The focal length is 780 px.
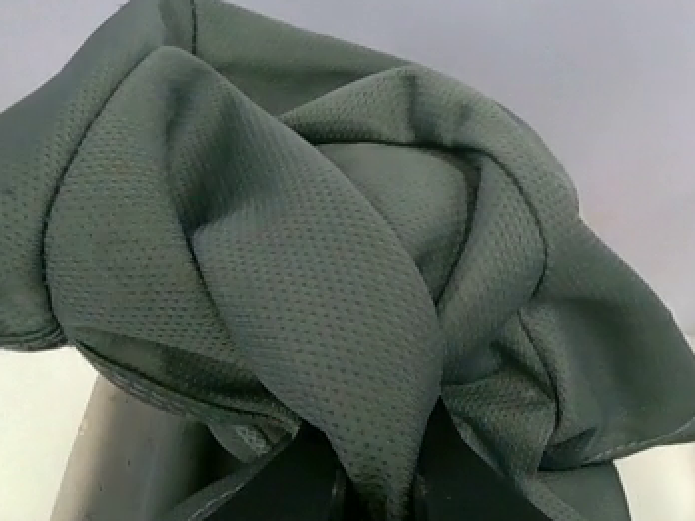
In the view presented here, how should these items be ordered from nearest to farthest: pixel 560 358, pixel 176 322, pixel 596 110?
pixel 176 322, pixel 560 358, pixel 596 110

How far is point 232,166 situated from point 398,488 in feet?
0.193

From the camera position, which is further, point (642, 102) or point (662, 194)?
point (662, 194)

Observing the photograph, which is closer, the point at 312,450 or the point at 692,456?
the point at 312,450

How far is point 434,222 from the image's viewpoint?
134 mm

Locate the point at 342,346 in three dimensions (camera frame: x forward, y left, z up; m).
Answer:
(0.108, 0.001, -0.012)

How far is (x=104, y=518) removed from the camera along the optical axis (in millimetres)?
363

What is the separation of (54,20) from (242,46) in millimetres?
361

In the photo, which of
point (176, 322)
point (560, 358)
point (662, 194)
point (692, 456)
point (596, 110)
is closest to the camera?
point (176, 322)

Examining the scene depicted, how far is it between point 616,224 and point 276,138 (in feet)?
1.419

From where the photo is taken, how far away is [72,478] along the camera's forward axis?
1.202ft

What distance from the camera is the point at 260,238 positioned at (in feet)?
0.385

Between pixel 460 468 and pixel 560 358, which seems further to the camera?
pixel 560 358

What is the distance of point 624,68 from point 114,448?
0.328 meters

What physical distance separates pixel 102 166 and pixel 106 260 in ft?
0.048

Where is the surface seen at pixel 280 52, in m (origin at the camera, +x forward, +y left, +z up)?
(0.159, 0.013, 0.041)

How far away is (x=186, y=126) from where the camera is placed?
0.426 feet

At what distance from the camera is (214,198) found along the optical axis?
129mm

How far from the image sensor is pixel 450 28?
41.9 cm

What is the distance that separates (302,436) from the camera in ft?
0.351

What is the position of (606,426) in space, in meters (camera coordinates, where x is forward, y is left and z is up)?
(0.156, -0.053, -0.034)

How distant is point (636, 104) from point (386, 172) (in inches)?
13.39

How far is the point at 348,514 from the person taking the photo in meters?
0.099
